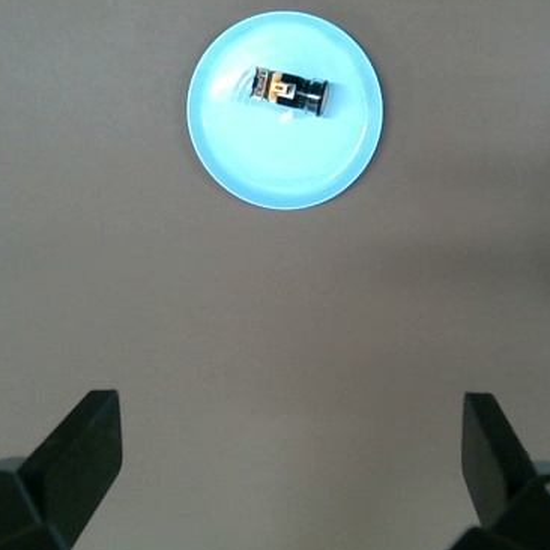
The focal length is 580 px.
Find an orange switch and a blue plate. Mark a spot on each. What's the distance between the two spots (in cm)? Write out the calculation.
Orange switch: at (287, 90), depth ≈ 52.8 cm
Blue plate: at (344, 161), depth ≈ 56.8 cm
Offset across the image ≈ 8.1 cm
Depth offset = 56.8 - 52.8 = 4.0 cm
Distance = sqrt(offset across the image^2 + depth offset^2) = sqrt(8.1^2 + 4.0^2) = 9.0 cm
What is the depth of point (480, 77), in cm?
56.2
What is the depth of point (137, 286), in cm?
59.7
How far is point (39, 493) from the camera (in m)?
0.112
